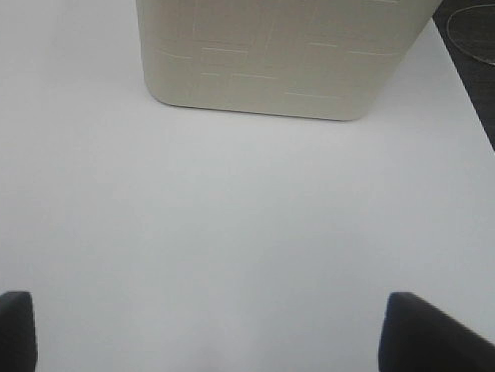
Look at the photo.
Tell me the gap between the fingertips and the beige basket at (283, 40).
A) 7 inches
B) 11 inches
Answer: B
